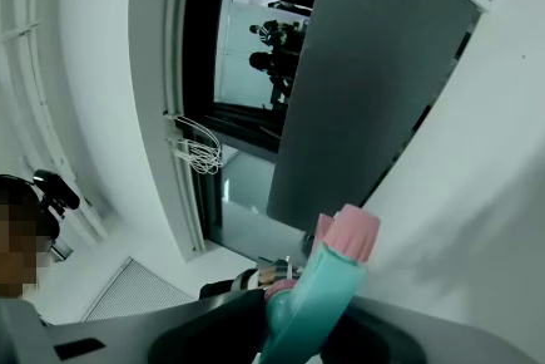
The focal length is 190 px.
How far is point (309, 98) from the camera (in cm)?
32.1
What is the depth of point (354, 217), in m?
0.07
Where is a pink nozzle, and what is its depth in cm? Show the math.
Pixel: (349, 232)
Edges: (337, 253), (359, 207)
Apparent span = sqrt((359 - 337)**2 + (253 - 207)**2) = 51 px
Real span ~ 1.8 cm
Depth = focal length * real span / apparent span = 190 * 1.8 / 51 = 6.7 cm
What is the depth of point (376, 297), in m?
0.26
